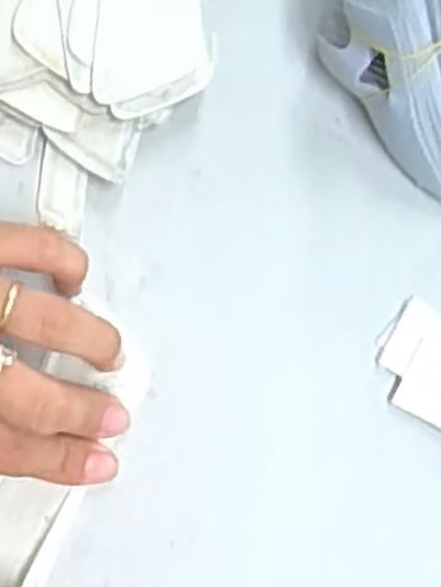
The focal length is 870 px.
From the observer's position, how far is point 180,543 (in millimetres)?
323

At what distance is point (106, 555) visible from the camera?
318 mm

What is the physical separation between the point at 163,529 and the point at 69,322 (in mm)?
89

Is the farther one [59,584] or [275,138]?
[275,138]

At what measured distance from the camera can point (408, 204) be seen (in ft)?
1.116

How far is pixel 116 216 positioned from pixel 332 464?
11.9 cm

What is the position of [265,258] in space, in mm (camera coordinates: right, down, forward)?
(17, -14, 332)

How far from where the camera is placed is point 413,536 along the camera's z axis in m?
0.327

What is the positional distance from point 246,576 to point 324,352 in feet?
0.275

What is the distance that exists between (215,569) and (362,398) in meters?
0.080

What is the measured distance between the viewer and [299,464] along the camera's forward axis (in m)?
0.329

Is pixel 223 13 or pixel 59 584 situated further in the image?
pixel 223 13

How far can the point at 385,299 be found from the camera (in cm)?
33.3

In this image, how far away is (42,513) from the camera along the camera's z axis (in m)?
0.313

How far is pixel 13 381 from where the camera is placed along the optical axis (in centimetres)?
27.1

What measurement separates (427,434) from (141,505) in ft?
0.344

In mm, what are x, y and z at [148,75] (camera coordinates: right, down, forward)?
(-26, -81, 316)

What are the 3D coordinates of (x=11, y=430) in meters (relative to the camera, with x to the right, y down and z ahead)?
(-0.068, 0.044, 0.286)

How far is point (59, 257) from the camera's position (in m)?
0.293

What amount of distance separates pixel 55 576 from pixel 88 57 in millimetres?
185
